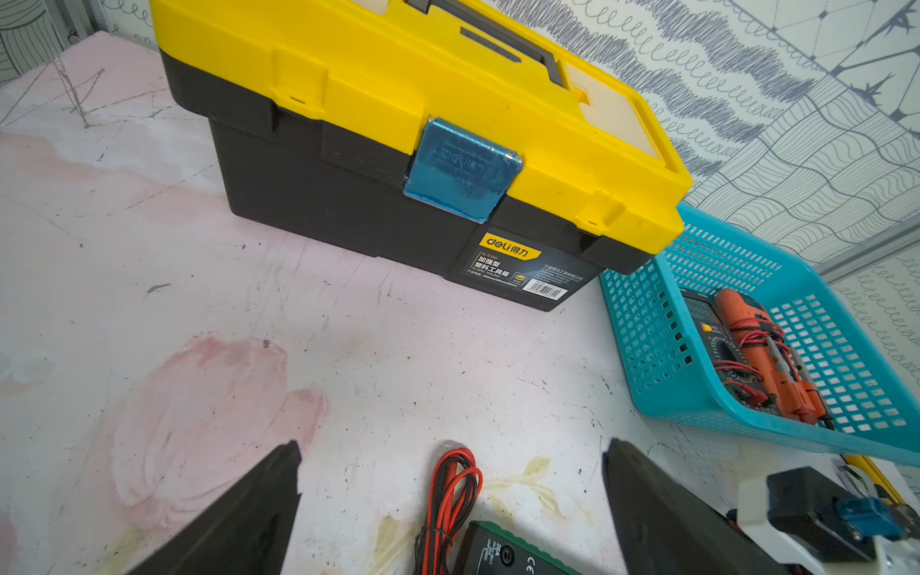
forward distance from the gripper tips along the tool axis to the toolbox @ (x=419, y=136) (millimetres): 151
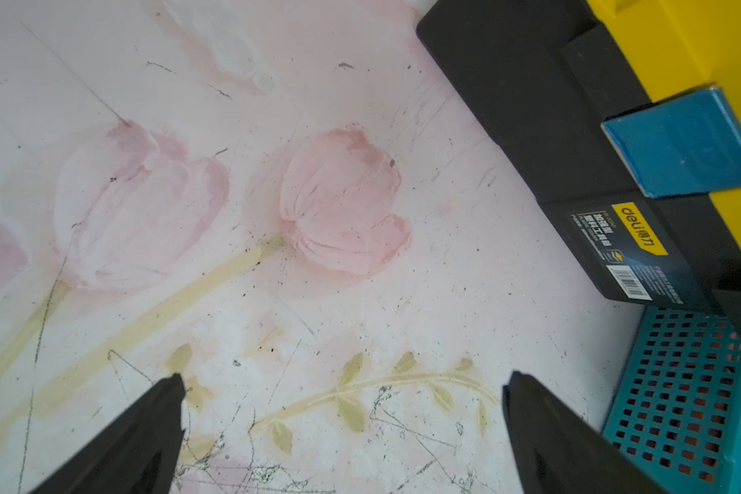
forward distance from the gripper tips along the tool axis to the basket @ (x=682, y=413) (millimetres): 119
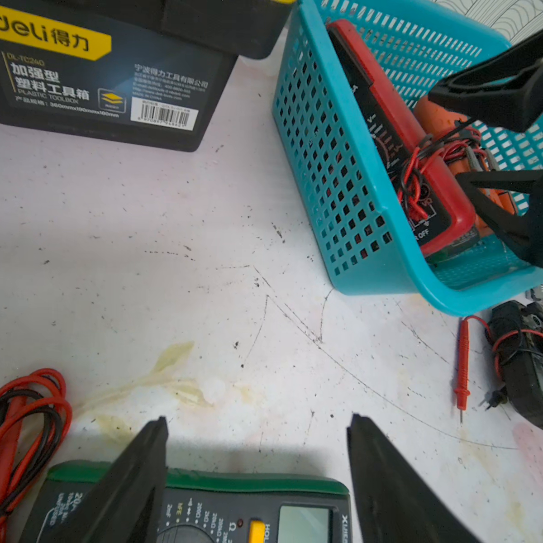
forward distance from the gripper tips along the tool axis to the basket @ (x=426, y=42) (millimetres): 315
